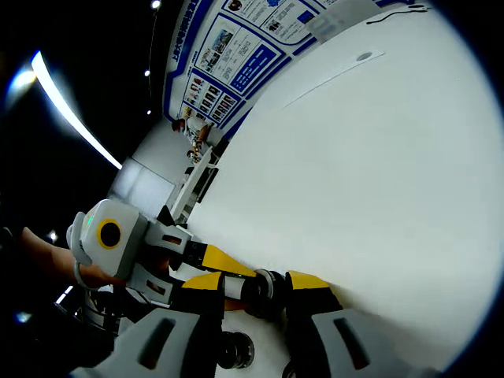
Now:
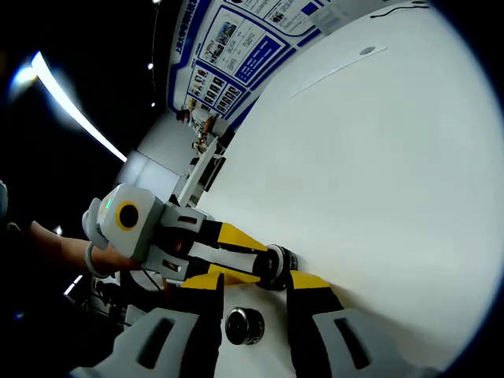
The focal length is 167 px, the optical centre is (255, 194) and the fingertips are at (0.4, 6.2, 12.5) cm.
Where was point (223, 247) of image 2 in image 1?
[209, 270]
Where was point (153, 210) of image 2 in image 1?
[136, 228]
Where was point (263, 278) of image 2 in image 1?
[252, 305]
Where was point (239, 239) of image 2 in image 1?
[224, 264]
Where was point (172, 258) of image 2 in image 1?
[155, 279]
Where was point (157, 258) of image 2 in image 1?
[141, 278]
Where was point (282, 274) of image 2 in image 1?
[272, 300]
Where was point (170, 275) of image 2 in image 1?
[154, 296]
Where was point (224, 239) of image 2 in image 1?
[208, 263]
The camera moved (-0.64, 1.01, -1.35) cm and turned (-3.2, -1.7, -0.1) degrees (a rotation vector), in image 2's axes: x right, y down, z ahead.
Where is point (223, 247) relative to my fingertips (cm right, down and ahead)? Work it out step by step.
Same point in image 1: (209, 270)
Lens distortion: too large to triangulate
Depth ≈ 15.4 cm
Right of the camera ≈ -3.1 cm
Down from the camera ≈ 5.1 cm
Offset = (right, down, depth) − fingertips = (-3.1, 5.1, 15.4) − (0.4, 6.2, 12.5) = (-3.5, -1.1, 2.9) cm
Between the fingers? no
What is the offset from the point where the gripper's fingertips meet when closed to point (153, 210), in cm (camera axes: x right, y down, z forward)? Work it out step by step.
Same point in image 1: (136, 228)
Lens distortion: too large to triangulate
Depth ≈ 14.9 cm
Right of the camera ≈ -10.5 cm
Down from the camera ≈ 1.6 cm
Offset = (right, down, depth) − fingertips = (-10.5, 1.6, 14.9) − (0.4, 6.2, 12.5) = (-10.9, -4.6, 2.4) cm
Between the fingers? no
